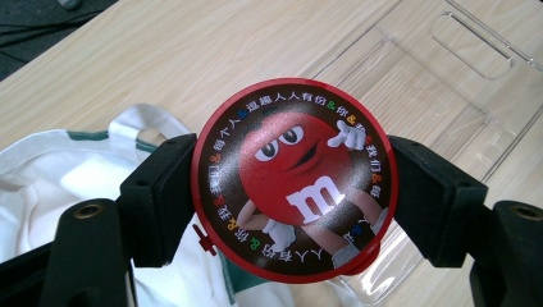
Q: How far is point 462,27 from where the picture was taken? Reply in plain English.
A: Seen from the camera, point 462,27 lies at a depth of 34.7 centimetres.
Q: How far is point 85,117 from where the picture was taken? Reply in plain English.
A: Seen from the camera, point 85,117 lies at a depth of 31.5 centimetres.
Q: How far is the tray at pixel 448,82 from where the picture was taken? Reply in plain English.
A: Seen from the camera, the tray at pixel 448,82 lies at a depth of 32.7 centimetres.
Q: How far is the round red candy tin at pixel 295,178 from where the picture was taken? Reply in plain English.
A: Seen from the camera, the round red candy tin at pixel 295,178 lies at a depth of 7.9 centimetres.
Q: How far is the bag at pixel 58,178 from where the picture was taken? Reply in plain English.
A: Seen from the camera, the bag at pixel 58,178 lies at a depth of 25.3 centimetres.
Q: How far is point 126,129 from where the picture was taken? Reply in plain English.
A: Seen from the camera, point 126,129 lies at a depth of 22.3 centimetres.
